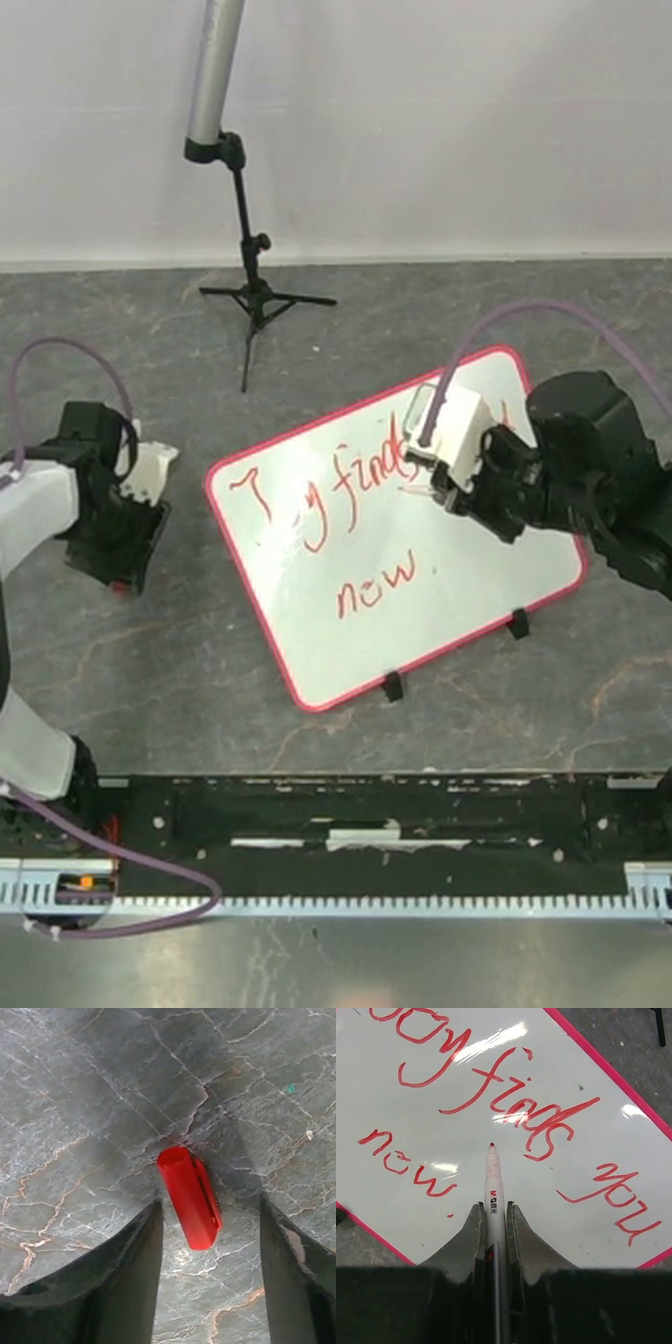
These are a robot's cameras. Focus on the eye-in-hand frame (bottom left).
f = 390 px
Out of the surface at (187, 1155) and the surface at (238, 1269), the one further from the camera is the surface at (238, 1269).
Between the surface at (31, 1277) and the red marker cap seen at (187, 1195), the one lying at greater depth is the surface at (31, 1277).
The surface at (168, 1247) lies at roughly 6.5in from the camera.
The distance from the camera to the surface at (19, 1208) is 6.2in.
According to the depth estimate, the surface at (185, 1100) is 4.7in from the camera.
